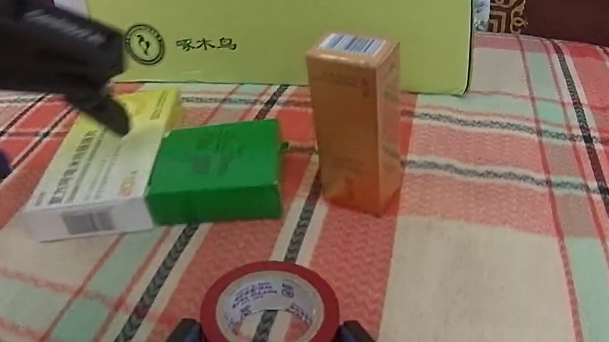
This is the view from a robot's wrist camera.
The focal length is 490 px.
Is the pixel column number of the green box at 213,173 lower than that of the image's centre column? Yes.
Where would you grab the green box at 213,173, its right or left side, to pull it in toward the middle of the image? Right.
